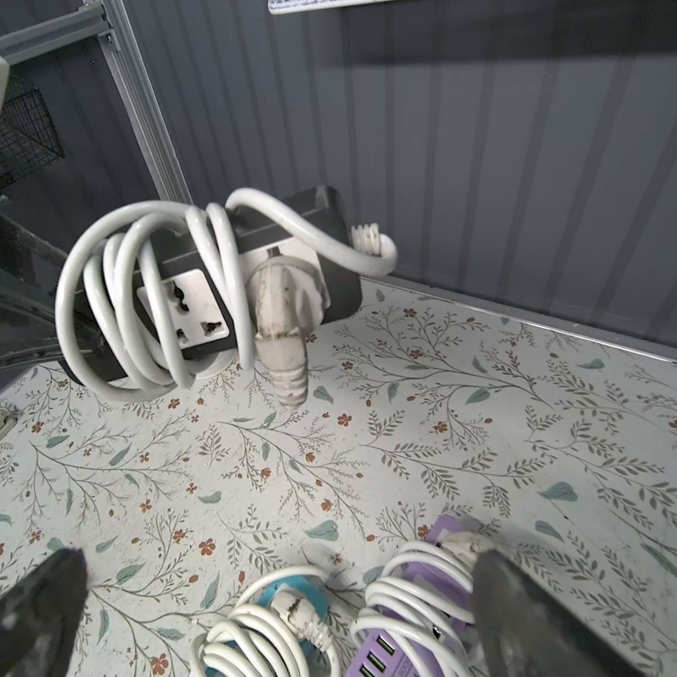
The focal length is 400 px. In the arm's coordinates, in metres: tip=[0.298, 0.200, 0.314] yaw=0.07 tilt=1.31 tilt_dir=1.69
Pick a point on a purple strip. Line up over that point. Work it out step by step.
Purple strip: pixel (400, 661)
Going straight down, the gripper lands: below the picture
Offset right in the picture ≈ 0.036 m
Offset up in the picture ≈ 0.031 m
Picture right, in the arm's axes = (cos(yaw), sin(yaw)) = (cos(0.07), sin(0.07)) = (0.998, 0.070)
Picture up, in the arm's axes = (-sin(yaw), cos(yaw)) = (-0.070, 0.998)
Move = offset right × picture right + offset up × picture up = 0.036 × (0.998, 0.070) + 0.031 × (-0.070, 0.998) = (0.034, 0.033) m
New position = tip + move = (0.298, 0.200) + (0.034, 0.033) = (0.332, 0.233) m
Distance to move = √(0.034² + 0.033²) = 0.047 m
Already lined up (within 0.02 m)? 0.047 ≥ 0.02, so no
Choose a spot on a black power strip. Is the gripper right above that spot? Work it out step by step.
Black power strip: pixel (199, 307)
Going straight down, the gripper lands: below the picture
Offset right in the picture ≈ -0.037 m
Offset up in the picture ≈ 0.102 m
Picture right, in the arm's axes = (cos(yaw), sin(yaw)) = (cos(0.07), sin(0.07)) = (0.998, 0.070)
Picture up, in the arm's axes = (-sin(yaw), cos(yaw)) = (-0.070, 0.998)
Move = offset right × picture right + offset up × picture up = -0.037 × (0.998, 0.070) + 0.102 × (-0.070, 0.998) = (-0.044, 0.099) m
New position = tip + move = (0.298, 0.200) + (-0.044, 0.099) = (0.254, 0.299) m
Distance to move = √((-0.044)² + 0.099²) = 0.108 m
Lined up (within 0.02 m)? 0.108 ≥ 0.02, so no
